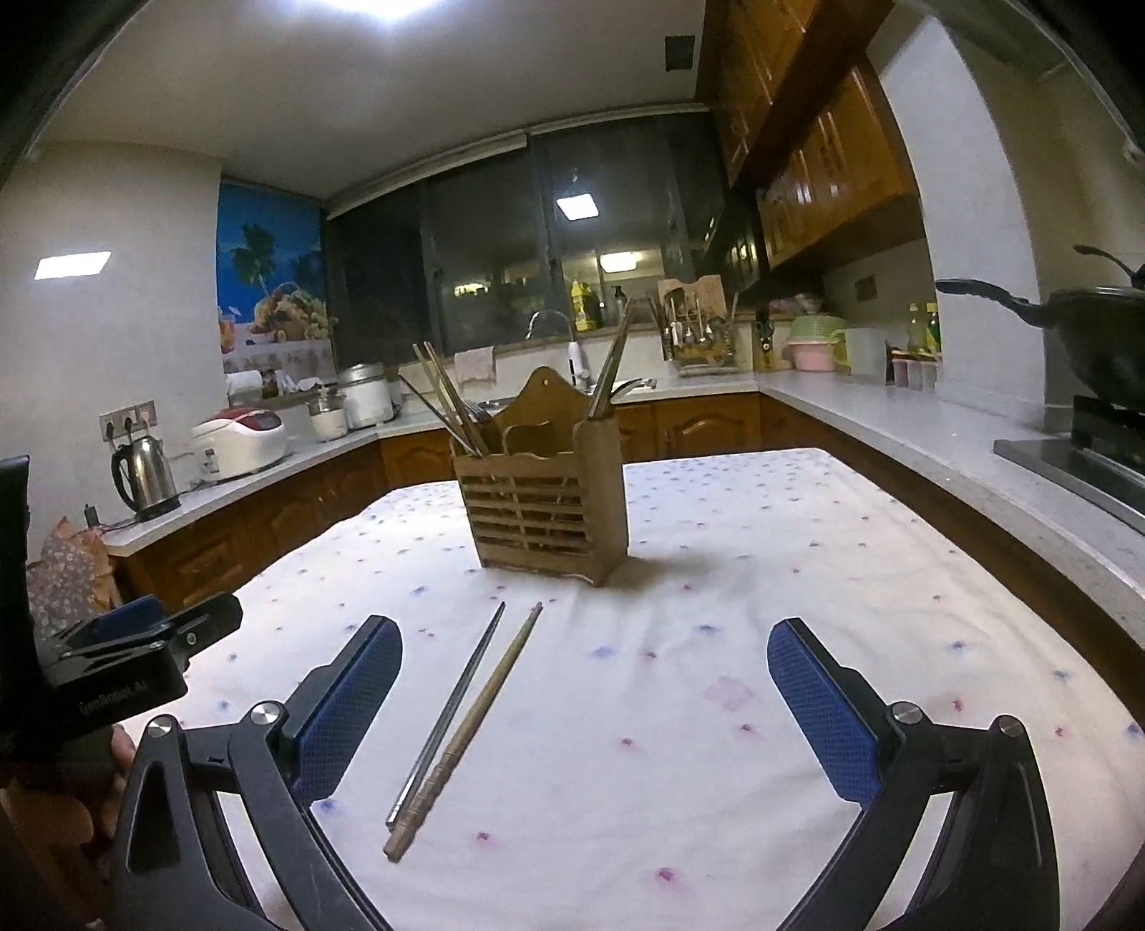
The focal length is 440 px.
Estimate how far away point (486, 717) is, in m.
0.23
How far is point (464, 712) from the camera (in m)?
0.23
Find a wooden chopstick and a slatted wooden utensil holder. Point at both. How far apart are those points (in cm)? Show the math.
Wooden chopstick: at (407, 826), depth ≈ 15.4 cm
Slatted wooden utensil holder: at (546, 499), depth ≈ 36.6 cm
Difference in the image plane ≈ 16.2 cm
Depth difference = 36.6 - 15.4 = 21.2 cm
Total distance = √(difference in the image plane² + depth difference²) = √(16.2² + 21.2²) = 26.7 cm
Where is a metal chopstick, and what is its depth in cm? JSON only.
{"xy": [435, 738], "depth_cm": 21.4}
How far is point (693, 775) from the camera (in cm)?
17.0
